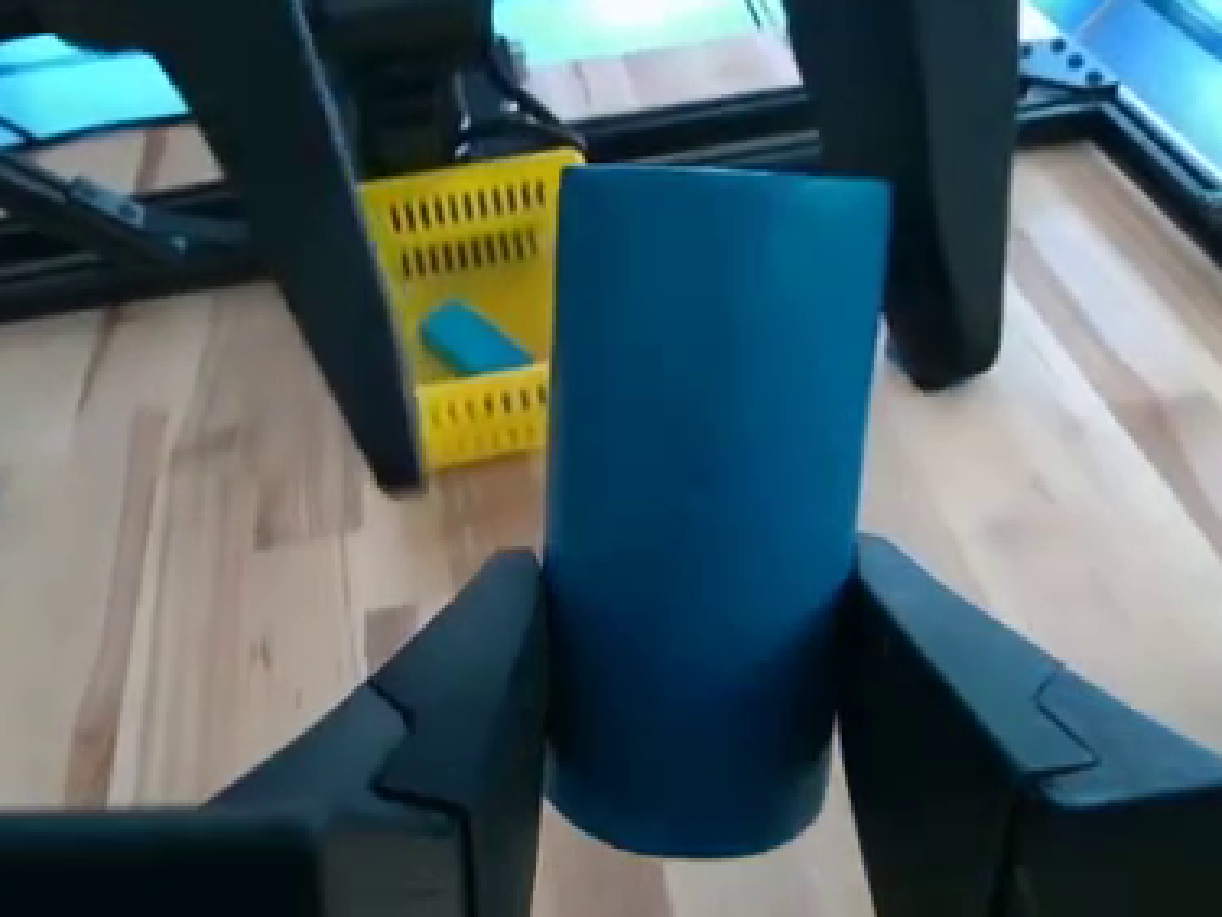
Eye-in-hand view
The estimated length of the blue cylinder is 5.9 centimeters.
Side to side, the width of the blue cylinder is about 2.7 centimeters.
